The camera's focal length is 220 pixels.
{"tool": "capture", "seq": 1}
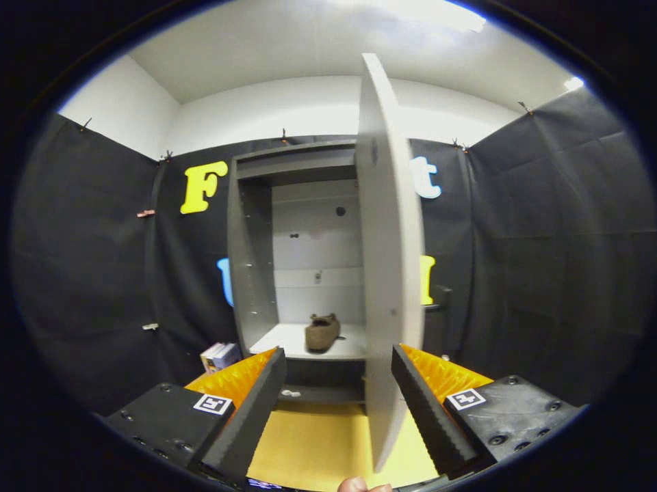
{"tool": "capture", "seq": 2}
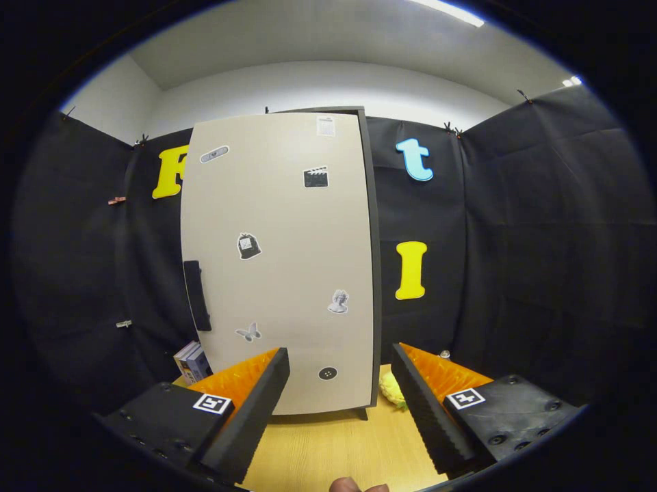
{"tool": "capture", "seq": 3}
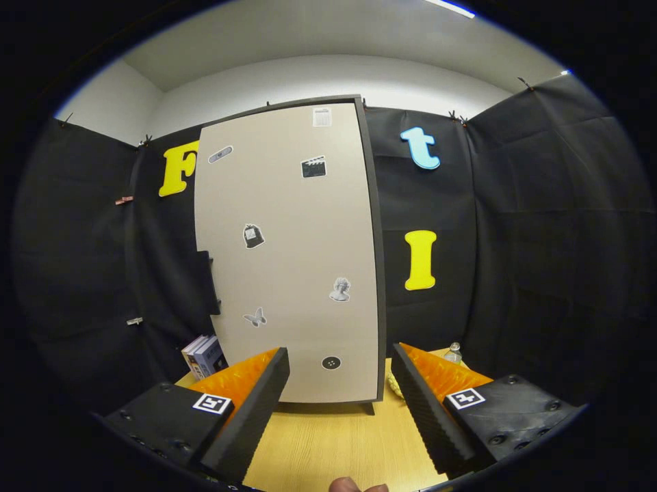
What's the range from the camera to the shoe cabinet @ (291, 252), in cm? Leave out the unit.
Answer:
37.9
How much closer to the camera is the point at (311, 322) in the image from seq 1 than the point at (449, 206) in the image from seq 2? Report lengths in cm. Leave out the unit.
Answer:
20.8
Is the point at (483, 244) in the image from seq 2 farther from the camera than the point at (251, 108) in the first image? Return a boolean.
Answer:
False
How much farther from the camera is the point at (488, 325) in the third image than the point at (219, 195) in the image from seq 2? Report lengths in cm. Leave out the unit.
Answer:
52.0
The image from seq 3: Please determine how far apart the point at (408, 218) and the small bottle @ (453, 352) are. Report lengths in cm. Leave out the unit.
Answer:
66.3
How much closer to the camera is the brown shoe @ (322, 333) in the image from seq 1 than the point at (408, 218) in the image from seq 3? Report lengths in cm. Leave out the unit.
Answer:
38.4
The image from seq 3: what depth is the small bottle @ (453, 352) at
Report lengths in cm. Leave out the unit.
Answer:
49.4
